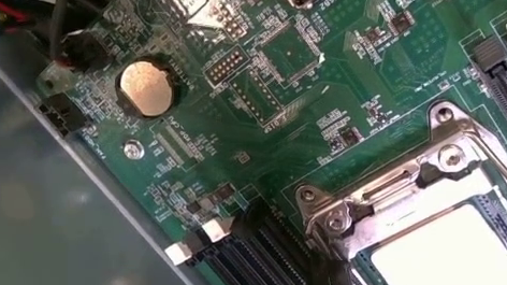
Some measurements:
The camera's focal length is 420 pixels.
To move the coin battery at (147,87) farther from the middle of the picture, which way would it have to go, right or left? left
Would the coin battery at (147,87) have to move leftward in the picture to reach its centre? no
Which half of the photo should I crop off to remove the part of the silver cpu cover at (399,202), left or right? right
Swinging the camera right or left would put the silver cpu cover at (399,202) farther from the centre of view. Which is it? left
